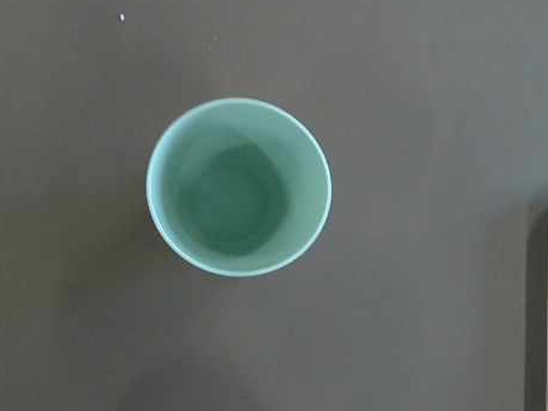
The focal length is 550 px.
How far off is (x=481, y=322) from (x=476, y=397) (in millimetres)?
44

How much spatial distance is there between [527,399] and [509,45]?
22.4cm

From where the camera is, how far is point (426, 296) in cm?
34.4

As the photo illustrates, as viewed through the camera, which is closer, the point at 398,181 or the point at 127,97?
the point at 127,97

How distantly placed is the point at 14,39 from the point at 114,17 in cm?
6.1

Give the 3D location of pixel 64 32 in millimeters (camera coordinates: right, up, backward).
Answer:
(-128, 105, -324)

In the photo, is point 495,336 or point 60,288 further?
point 495,336

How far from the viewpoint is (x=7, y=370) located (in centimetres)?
30.1

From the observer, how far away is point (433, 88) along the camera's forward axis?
358mm

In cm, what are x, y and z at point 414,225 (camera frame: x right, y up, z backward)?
(8.7, -1.2, -34.7)

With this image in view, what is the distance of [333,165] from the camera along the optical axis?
0.342m

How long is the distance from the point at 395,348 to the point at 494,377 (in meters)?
0.063

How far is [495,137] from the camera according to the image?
14.22 inches

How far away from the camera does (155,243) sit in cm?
32.1

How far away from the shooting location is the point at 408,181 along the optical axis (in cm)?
34.9

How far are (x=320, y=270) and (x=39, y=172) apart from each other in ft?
0.576

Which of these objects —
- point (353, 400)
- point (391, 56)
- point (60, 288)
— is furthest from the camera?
point (391, 56)

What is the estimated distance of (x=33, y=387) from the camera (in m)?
0.302

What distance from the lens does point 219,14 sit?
34.0 cm

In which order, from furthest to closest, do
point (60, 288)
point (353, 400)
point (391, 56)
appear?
point (391, 56), point (353, 400), point (60, 288)

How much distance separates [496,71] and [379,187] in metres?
0.113

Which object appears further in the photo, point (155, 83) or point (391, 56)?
point (391, 56)

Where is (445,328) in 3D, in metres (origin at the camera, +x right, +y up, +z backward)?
(0.103, -0.074, -0.344)
